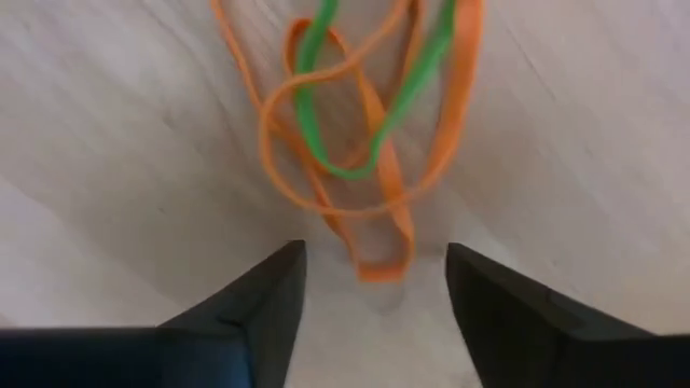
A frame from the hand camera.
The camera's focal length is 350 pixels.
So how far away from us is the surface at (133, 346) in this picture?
Depth: 35 mm.

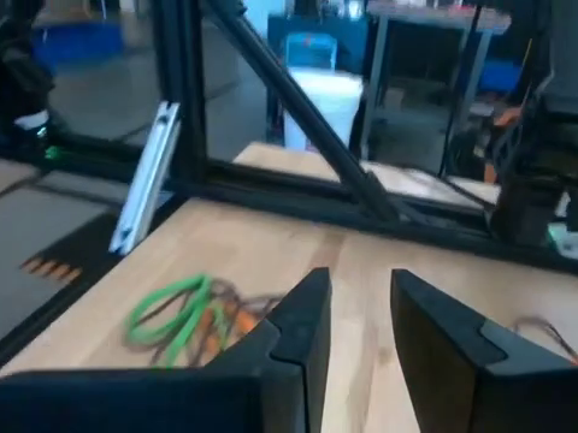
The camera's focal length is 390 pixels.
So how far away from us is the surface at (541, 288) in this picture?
Depth: 360 mm.

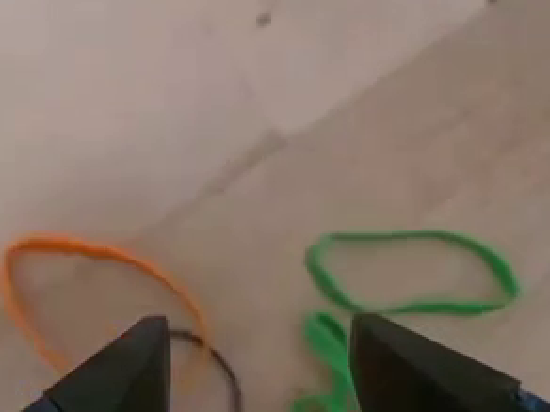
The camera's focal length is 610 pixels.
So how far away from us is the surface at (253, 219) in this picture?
Depth: 202 mm.

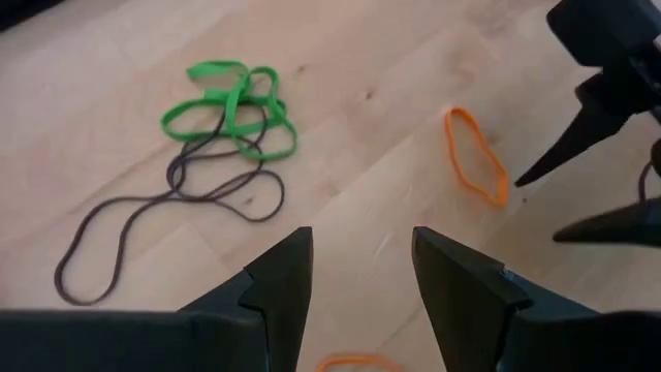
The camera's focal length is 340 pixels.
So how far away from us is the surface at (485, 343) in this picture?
Depth: 67 mm.

